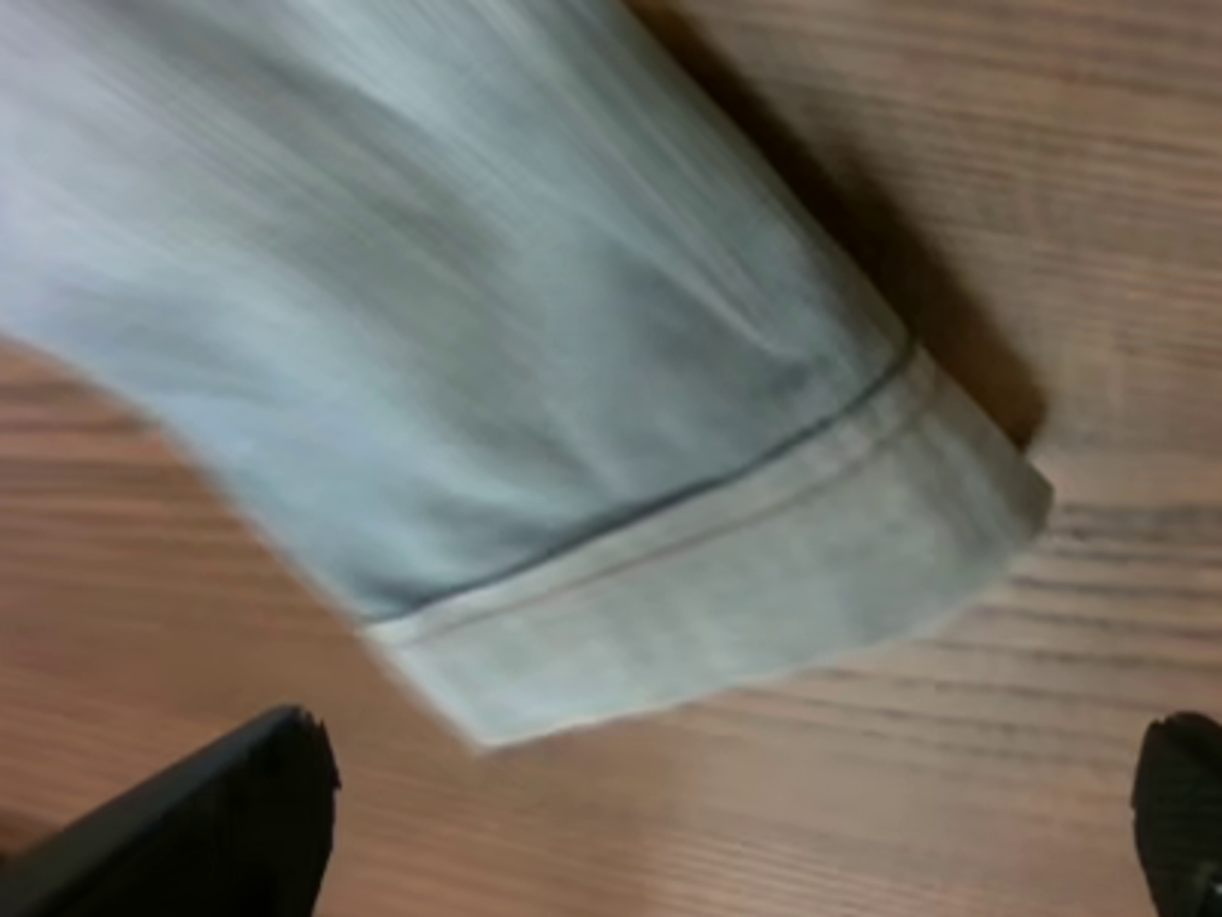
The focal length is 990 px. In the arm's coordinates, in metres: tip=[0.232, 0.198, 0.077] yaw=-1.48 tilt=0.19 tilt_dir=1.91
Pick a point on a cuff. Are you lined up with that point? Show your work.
Cuff: pixel (818, 558)
Spot straight below the gripper: (810, 451)
Gap right in the image ≈ 0.002 m
Gap up in the image ≈ -0.017 m
Image right, in the arm's axes = (cos(yaw), sin(yaw)) = (cos(-1.48), sin(-1.48)) = (0.091, -0.996)
Image up, in the arm's axes = (-sin(yaw), cos(yaw)) = (0.996, 0.091)
Move = gap right * image right + gap up * image up = 0.002 * (0.091, -0.996) + (-0.017) * (0.996, 0.091) = (-0.017, -0.004) m
New position = tip + move = (0.232, 0.198) + (-0.017, -0.004) = (0.215, 0.194) m
Length of the move = sqrt((-0.017)^2 + (-0.004)^2) = 0.017 m
Lined up (within 0.02 m)? 0.017 < 0.02, so yes
